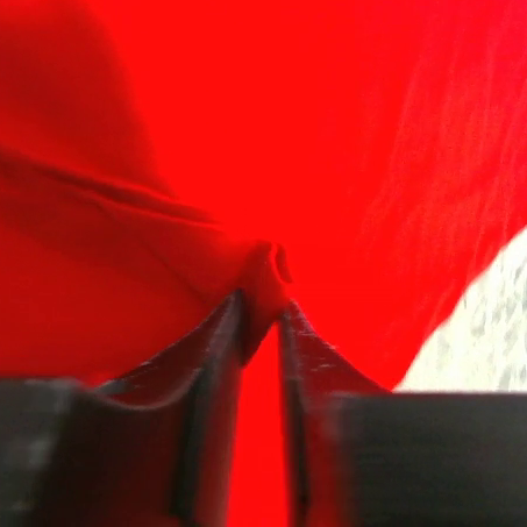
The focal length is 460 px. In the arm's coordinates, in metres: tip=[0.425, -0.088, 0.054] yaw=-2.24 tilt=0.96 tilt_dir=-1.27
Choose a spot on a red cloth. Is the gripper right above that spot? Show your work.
Red cloth: pixel (377, 122)
Spot straight below the gripper: (260, 304)
Offset right in the picture ≈ 0.104 m
Offset up in the picture ≈ 0.072 m
Picture right, in the arm's axes = (cos(yaw), sin(yaw)) = (cos(-2.24), sin(-2.24)) = (-0.620, -0.784)
Picture up, in the arm's axes = (-sin(yaw), cos(yaw)) = (0.784, -0.620)
Move = offset right × picture right + offset up × picture up = 0.104 × (-0.620, -0.784) + 0.072 × (0.784, -0.620) = (-0.008, -0.126) m
New position = tip + move = (0.425, -0.088) + (-0.008, -0.126) = (0.417, -0.214) m
Distance to move = √((-0.008)² + (-0.126)²) = 0.126 m
Lined up (within 0.02 m)? 0.126 ≥ 0.02, so no
